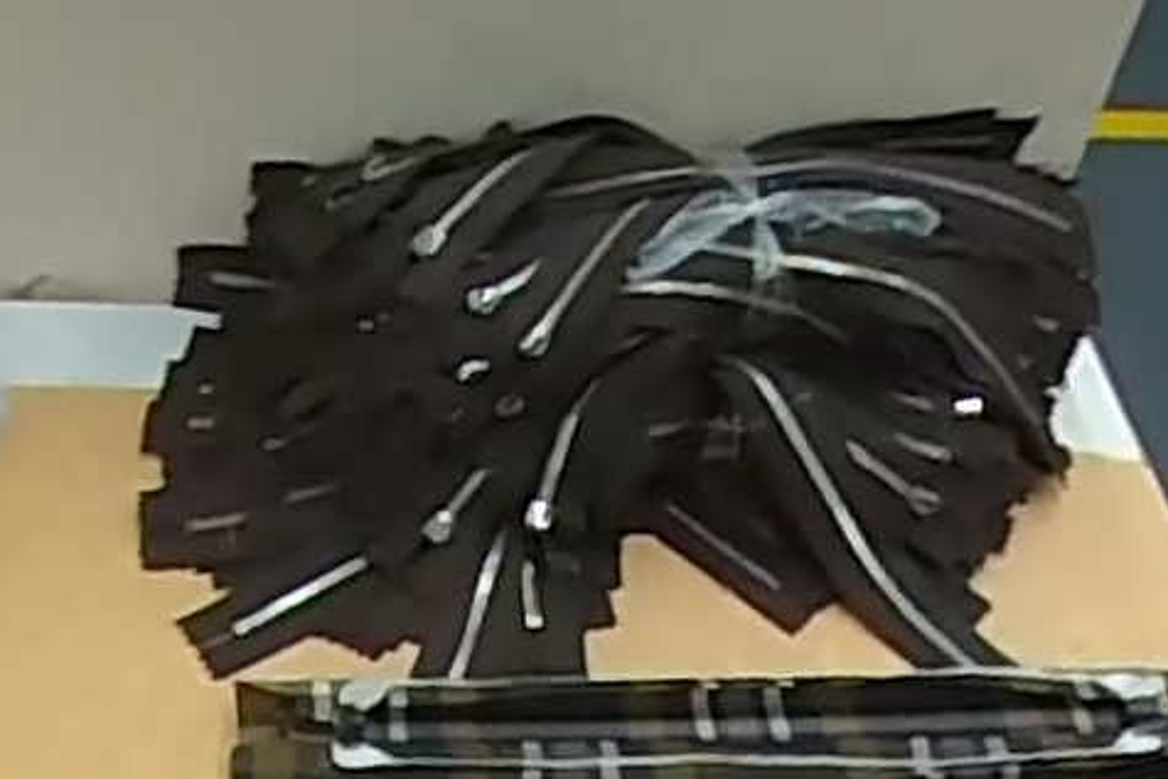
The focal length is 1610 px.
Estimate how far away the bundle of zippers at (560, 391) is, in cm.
63.3
